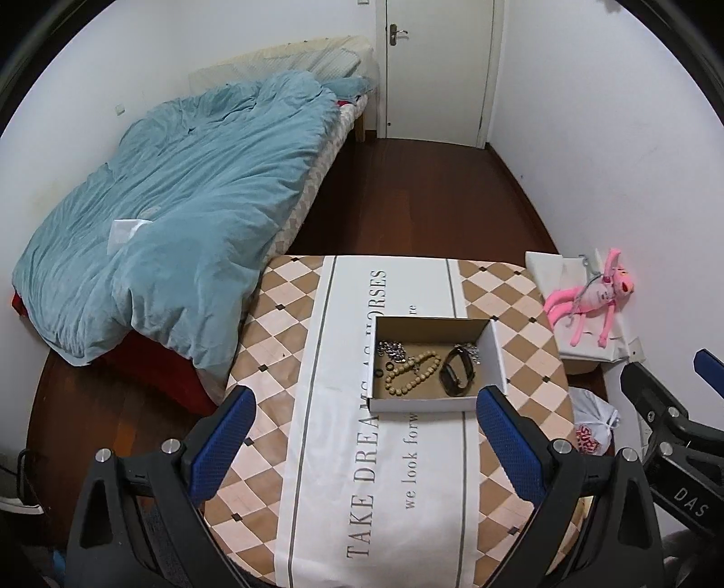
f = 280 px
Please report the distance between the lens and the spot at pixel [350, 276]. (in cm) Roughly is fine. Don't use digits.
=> Fifty-two centimetres.
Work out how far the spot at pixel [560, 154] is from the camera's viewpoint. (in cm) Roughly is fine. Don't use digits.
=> Ninety-five centimetres.
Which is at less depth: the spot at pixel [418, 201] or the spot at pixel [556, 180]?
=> The spot at pixel [556, 180].
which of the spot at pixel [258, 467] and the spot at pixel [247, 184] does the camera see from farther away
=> The spot at pixel [247, 184].
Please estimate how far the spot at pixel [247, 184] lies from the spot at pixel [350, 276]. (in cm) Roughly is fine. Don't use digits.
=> Thirty centimetres.
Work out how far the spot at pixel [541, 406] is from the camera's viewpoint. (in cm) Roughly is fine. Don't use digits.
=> Thirty-six centimetres.
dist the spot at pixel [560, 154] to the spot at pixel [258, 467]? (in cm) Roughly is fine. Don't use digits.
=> One hundred sixty centimetres.
